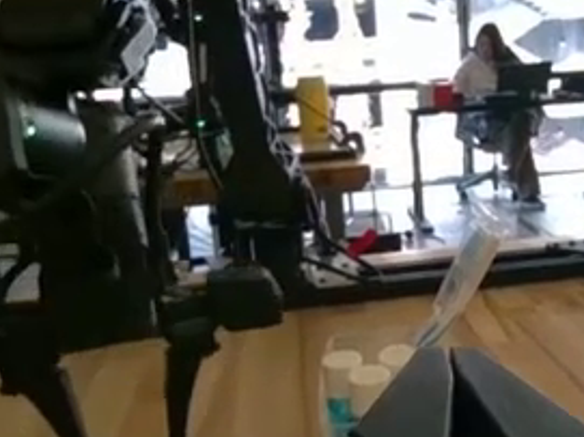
* **depth reading for the spot at pixel (529, 280):** 29.5 inches.
* **depth reading for the spot at pixel (82, 403):** 23.3 inches.
* **depth reading for the spot at pixel (485, 72):** 143.3 inches.
